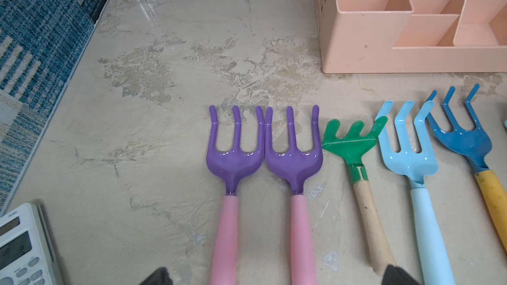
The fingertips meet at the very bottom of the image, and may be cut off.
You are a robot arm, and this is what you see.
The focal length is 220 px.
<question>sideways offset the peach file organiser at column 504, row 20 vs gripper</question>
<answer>Right 30.2 centimeters</answer>
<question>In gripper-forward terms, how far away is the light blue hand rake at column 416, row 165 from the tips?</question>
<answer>17.0 centimeters</answer>
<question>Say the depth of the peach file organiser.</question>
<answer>29.3 centimeters</answer>
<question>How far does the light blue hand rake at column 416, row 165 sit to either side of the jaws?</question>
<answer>Right 16.6 centimeters</answer>
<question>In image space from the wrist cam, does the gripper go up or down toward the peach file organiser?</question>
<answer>Up</answer>
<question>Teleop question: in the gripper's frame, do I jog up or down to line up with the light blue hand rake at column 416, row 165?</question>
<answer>Down</answer>
